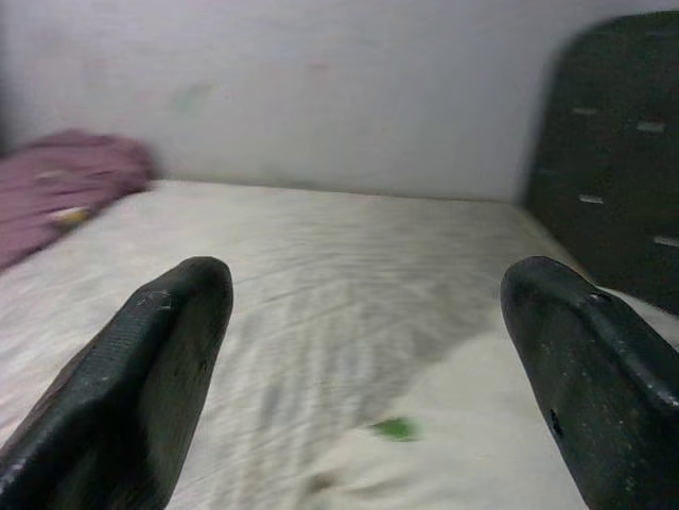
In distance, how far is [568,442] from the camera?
7.7 centimetres

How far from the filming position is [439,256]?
3.372ft

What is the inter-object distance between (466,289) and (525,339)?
2.735ft

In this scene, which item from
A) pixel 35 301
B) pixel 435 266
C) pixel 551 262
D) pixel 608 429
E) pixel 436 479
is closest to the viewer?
pixel 608 429

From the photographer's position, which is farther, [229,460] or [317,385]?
[317,385]

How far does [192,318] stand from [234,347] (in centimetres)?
64.8

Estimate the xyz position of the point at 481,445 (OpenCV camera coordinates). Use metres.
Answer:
(0.119, 0.166, 0.372)

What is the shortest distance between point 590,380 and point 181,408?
68mm

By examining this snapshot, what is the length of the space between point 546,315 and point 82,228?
120.4 cm

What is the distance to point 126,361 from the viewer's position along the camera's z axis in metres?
0.060

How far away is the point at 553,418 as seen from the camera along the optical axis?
8.3cm

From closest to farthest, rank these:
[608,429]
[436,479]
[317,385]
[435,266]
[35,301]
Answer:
[608,429] < [436,479] < [317,385] < [35,301] < [435,266]

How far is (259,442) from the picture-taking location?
0.534m

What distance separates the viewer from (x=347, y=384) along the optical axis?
63.5 centimetres

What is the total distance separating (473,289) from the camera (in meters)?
0.899

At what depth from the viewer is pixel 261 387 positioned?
619mm

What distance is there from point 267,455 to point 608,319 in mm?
521

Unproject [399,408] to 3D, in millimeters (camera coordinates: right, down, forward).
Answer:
(57, 157, 439)

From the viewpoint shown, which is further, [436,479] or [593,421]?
[436,479]

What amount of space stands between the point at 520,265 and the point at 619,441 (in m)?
0.043

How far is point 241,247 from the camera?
1019 mm

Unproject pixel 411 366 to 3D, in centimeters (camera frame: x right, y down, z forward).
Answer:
(10.6, 17.6, 67.7)

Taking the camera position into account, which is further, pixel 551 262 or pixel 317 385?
pixel 317 385
